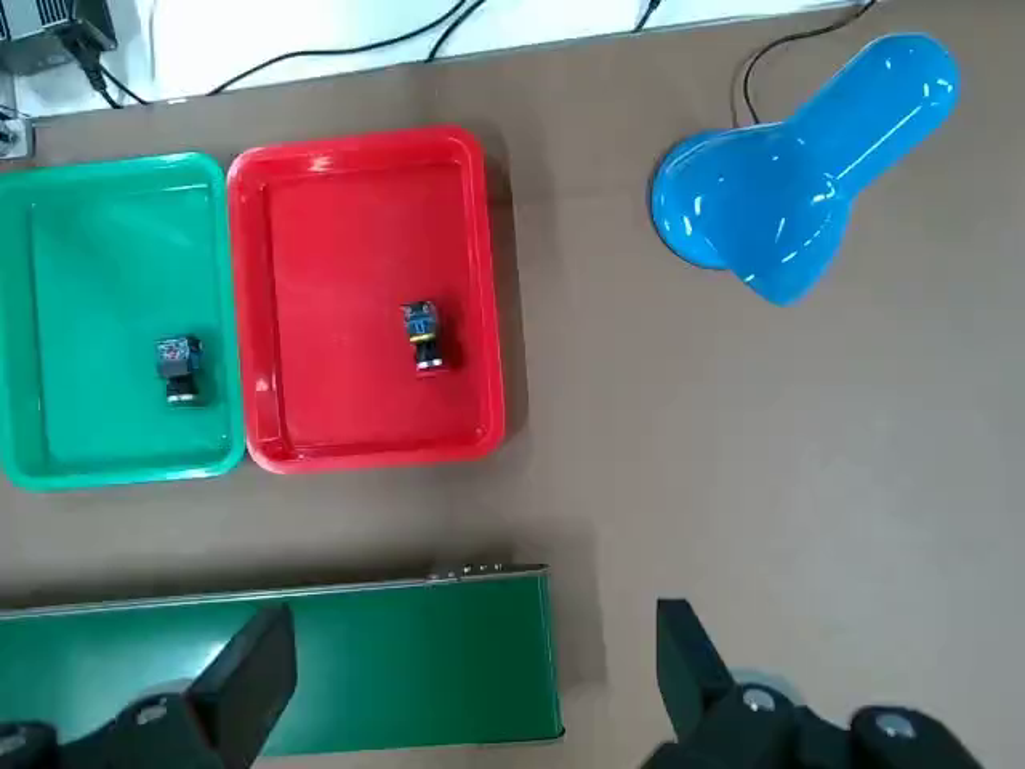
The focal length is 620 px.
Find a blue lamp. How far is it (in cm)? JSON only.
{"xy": [753, 201], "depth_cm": 32.8}
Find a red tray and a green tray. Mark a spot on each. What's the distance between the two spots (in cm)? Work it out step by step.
Red tray: at (354, 228), depth ≈ 64.9 cm
Green tray: at (116, 263), depth ≈ 66.3 cm
Offset in the image plane ≈ 26.4 cm
Depth offset = 66.3 − 64.9 = 1.4 cm
Straight-line distance = √(offset in the image plane² + depth offset²) = √(26.4² + 1.4²) = 26.4 cm
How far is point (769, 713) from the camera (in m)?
0.092
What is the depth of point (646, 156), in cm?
63.5
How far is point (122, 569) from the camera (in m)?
0.661
